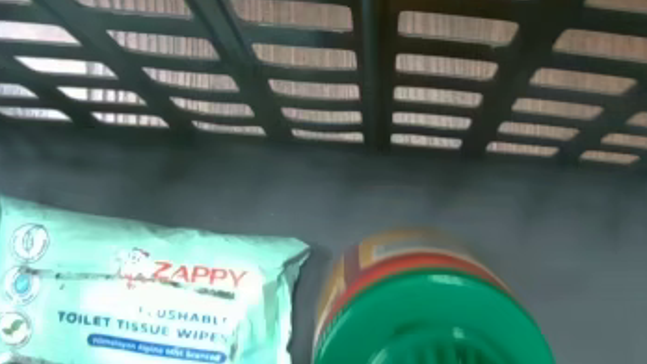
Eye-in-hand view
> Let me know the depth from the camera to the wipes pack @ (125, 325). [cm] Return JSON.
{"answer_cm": 22.2}
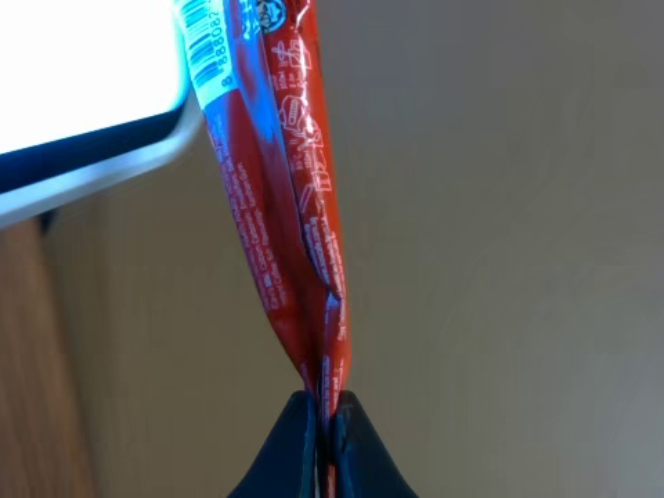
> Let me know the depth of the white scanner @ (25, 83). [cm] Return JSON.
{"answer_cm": 7.8}
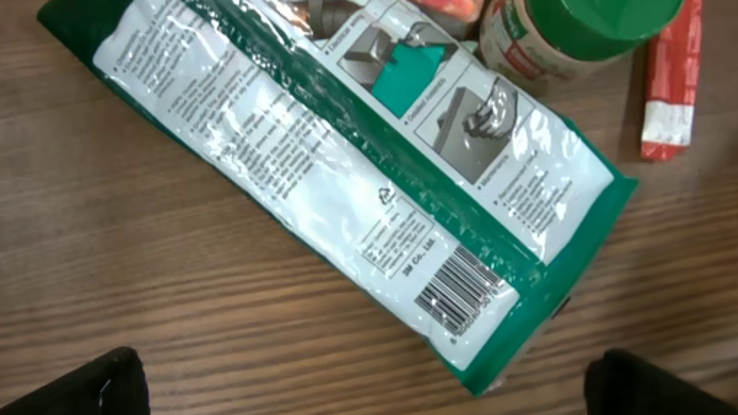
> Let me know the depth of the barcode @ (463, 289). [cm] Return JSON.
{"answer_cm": 23.1}
